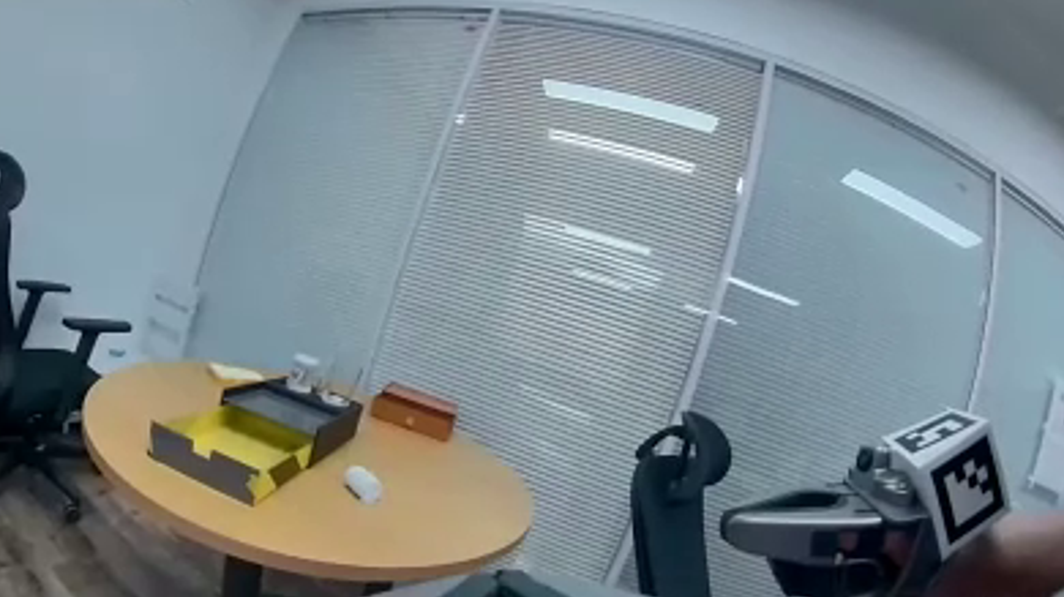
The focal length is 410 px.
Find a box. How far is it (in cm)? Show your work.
Position in the image: (421, 412)
Endpoints: (377, 398), (455, 424)
Size in the image = √((455 − 377)² + (424 − 398)²) = 82 px
Physical size ≈ 23.2 cm
Distance = focal length × physical size ÷ size in the image = 410 × 23.2 ÷ 82 = 116.0 cm
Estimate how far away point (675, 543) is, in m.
0.721
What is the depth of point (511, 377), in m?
1.382
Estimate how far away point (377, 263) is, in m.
1.522
